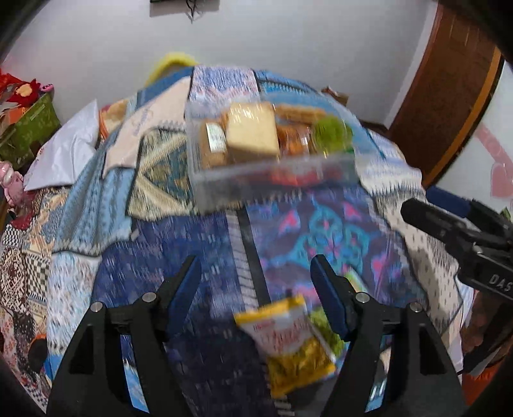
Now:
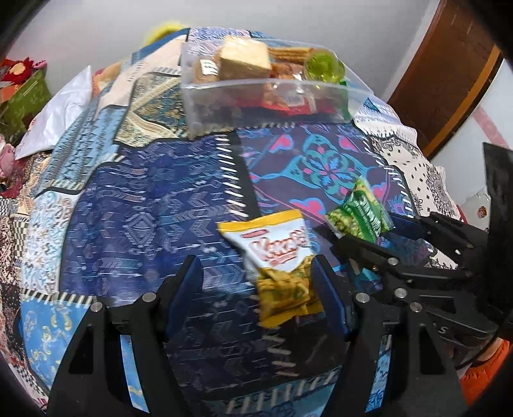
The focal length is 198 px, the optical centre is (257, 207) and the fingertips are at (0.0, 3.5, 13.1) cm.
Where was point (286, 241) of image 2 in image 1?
[290, 328]
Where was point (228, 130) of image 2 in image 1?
[237, 205]
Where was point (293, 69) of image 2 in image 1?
[300, 133]
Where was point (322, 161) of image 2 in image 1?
[327, 237]
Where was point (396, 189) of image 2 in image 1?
[395, 257]
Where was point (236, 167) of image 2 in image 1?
[247, 253]
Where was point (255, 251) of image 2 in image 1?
[265, 343]
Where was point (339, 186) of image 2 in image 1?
[341, 264]
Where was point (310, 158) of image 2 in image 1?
[316, 237]
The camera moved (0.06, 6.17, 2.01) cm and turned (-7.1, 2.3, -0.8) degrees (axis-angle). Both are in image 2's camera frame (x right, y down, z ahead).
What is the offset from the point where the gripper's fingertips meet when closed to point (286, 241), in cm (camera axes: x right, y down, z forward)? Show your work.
Match in image 1: (290, 328)
Lens distortion: too large to triangulate
Estimated depth ≈ 13.2 cm
Right of the camera = (x - centre x) × depth / focal length = (286 - 257) × 13.2 / 198 = 1.9 cm
Down from the camera = (y - centre y) × depth / focal length = (241 - 207) × 13.2 / 198 = 2.3 cm
Offset = (right, down, depth) - fingertips = (1.9, 2.3, 13.2) - (0.0, 3.5, 13.1) = (1.9, -1.2, 0.1) cm
Between the fingers? maybe
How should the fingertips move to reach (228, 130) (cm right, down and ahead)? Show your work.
Match in image 1: (237, 205)
Lens distortion: too large to triangulate
Estimated depth ≈ 22.6 cm
Right of the camera ≈ -3.5 cm
Down from the camera ≈ -9.3 cm
Offset = (right, down, depth) - fingertips = (-3.5, -9.3, 22.6) - (0.0, 3.5, 13.1) = (-3.5, -12.8, 9.5) cm
Between the fingers? no
